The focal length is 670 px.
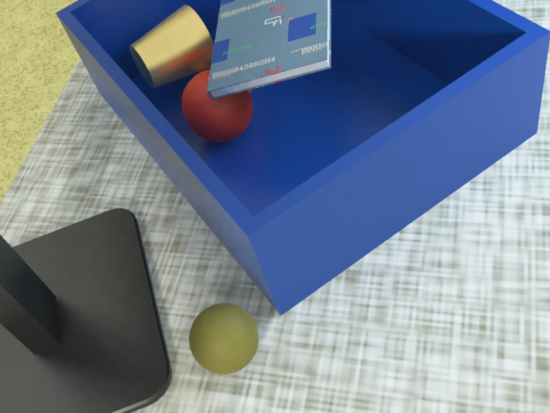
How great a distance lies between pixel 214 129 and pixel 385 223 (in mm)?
202

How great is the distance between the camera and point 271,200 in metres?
0.66

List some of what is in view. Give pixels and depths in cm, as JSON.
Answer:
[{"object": "ball", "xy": [223, 338], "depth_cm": 52.0}, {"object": "cup", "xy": [173, 48], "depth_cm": 71.7}]

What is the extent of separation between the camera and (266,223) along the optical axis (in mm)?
494

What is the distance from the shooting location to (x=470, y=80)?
0.54 m

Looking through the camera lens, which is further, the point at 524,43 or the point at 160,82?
the point at 160,82

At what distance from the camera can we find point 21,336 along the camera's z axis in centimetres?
57.1

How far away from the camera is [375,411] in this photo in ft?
1.69

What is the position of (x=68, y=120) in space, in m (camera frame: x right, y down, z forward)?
(-0.248, -0.103, 0.803)

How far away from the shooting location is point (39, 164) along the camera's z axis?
766 mm

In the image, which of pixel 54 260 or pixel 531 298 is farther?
pixel 54 260

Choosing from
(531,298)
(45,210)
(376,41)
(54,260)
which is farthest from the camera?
(376,41)

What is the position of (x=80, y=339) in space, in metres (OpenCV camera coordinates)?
(-0.173, 0.119, 0.597)

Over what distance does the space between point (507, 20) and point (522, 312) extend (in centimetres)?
24.1

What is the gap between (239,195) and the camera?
2.202 ft

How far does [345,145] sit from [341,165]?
0.571ft

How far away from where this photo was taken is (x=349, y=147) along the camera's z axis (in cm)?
68.0

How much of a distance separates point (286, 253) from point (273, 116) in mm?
240
